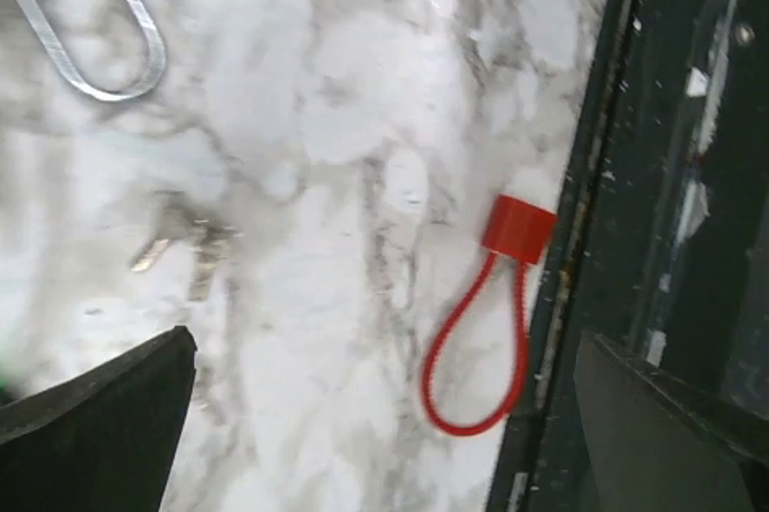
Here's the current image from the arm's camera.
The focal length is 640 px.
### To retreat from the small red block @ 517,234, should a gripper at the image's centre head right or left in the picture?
left

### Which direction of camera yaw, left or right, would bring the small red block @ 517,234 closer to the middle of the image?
right

